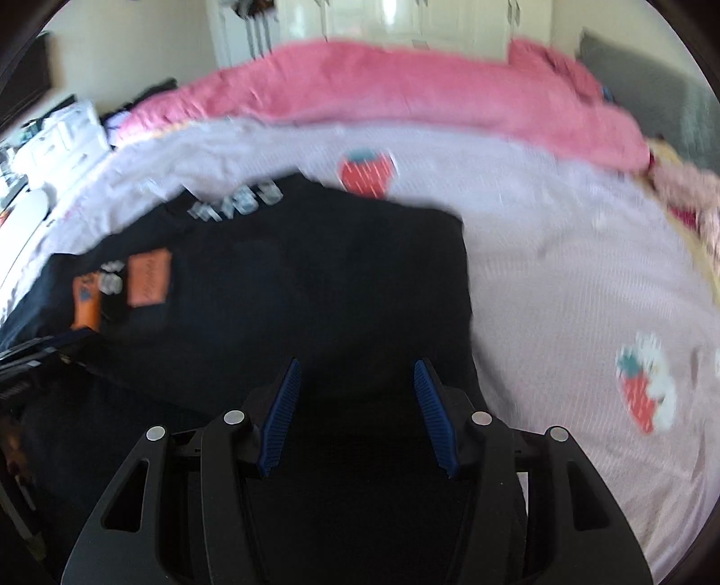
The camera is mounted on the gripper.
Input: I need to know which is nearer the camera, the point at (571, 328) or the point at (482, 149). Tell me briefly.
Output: The point at (571, 328) is the nearer one.
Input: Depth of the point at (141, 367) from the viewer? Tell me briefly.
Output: It's 13.5 cm away.
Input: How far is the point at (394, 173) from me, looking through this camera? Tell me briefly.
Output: Close to 25.0 cm.
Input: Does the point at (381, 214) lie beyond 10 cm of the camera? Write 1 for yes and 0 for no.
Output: 1
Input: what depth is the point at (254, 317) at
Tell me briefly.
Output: Somewhere near 15.7 cm.
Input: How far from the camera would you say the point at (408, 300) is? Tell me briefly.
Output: About 15.4 cm.
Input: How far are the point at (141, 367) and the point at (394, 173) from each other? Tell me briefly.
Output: It's about 26.9 cm.
